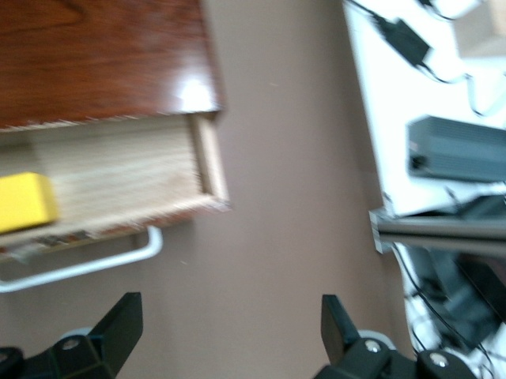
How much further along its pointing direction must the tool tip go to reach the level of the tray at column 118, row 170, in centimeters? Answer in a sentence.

For the fingertips to be even with the tray at column 118, row 170, the arm must advance 20.8 centimeters.

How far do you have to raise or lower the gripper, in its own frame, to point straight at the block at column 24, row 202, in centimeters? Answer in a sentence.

The up/down offset of the block at column 24, row 202 from the tool axis, in the gripper's own frame, is 3.4 centimeters up.

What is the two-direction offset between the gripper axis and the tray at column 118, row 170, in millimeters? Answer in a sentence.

To center the tray at column 118, row 170 on the tool axis, the gripper moves 149 millimeters left and 61 millimeters up.

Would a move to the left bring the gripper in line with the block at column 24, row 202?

yes

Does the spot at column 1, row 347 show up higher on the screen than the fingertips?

No.

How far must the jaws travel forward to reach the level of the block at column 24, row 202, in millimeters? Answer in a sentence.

Measured along the approach axis, the fingertips are short of the block at column 24, row 202 by 132 millimeters.

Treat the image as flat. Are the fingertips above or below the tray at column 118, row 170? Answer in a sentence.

The fingertips appear below the tray at column 118, row 170 in the image.

